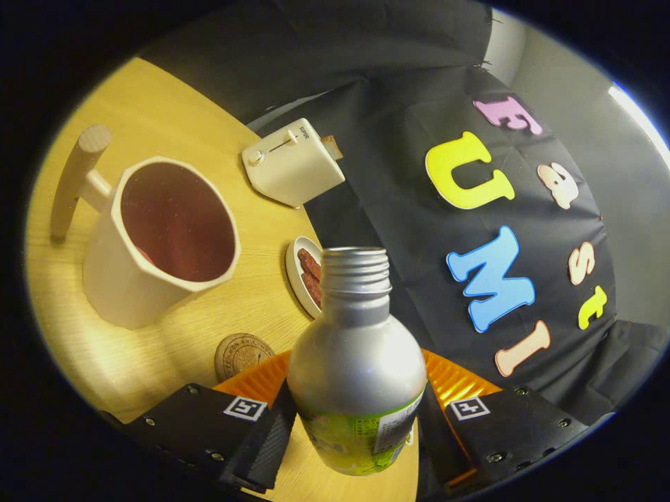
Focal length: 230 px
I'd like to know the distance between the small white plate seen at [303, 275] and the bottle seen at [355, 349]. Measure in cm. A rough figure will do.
about 26 centimetres
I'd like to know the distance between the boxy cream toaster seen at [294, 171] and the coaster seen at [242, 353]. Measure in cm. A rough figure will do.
about 33 centimetres
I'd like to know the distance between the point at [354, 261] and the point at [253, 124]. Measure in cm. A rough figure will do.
about 95 centimetres
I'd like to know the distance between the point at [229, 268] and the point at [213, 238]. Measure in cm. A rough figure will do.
about 3 centimetres
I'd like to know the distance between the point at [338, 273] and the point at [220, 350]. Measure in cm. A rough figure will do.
about 13 centimetres
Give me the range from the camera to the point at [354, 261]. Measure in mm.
about 82 millimetres
